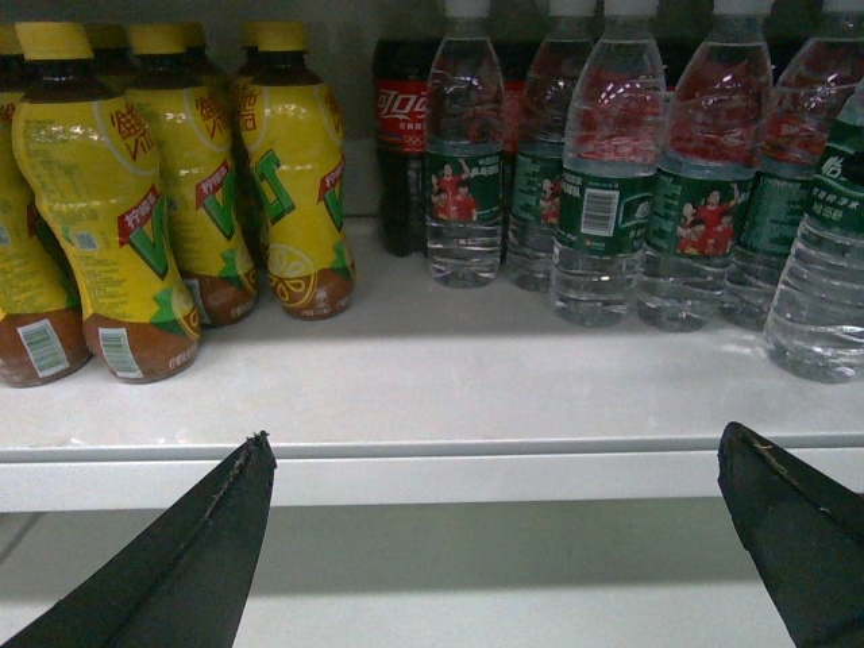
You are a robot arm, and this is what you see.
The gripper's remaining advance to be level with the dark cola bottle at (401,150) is 16 inches.
